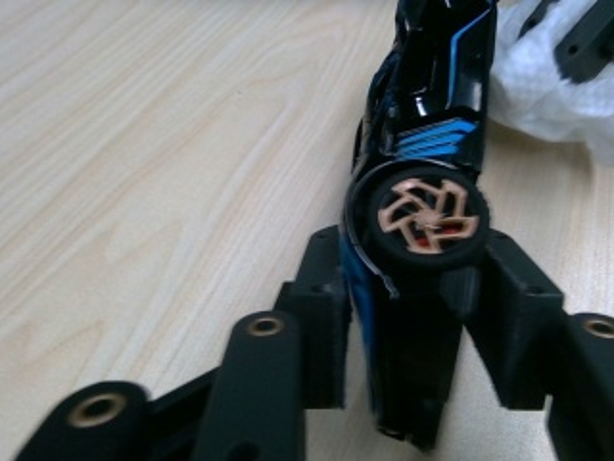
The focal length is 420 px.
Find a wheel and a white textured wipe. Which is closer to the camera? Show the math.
Wheel: at (428, 210), depth ≈ 8.0 cm
White textured wipe: at (591, 112), depth ≈ 12.8 cm
Depths: 8.0 < 12.8
Closer: wheel
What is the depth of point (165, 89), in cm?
19.6
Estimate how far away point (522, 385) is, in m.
0.07
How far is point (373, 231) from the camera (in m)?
0.08
